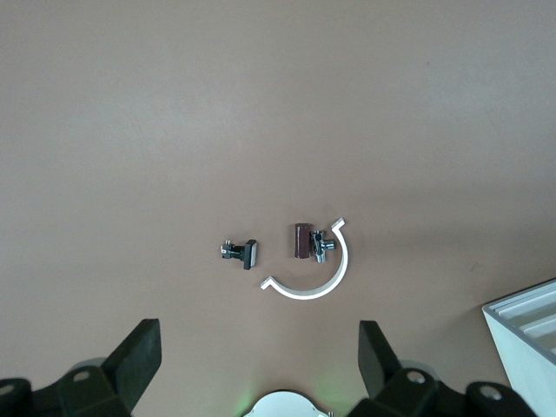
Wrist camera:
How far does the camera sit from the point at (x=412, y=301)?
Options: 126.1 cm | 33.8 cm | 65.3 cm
65.3 cm
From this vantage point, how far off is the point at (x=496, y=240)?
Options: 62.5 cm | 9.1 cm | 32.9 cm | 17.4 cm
62.5 cm
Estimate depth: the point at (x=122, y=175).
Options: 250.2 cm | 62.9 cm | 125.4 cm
62.9 cm
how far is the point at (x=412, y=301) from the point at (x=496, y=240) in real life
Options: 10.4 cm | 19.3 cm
19.3 cm
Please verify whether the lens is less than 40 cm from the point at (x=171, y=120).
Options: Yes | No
No
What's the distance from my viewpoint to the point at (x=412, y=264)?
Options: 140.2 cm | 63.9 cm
63.9 cm
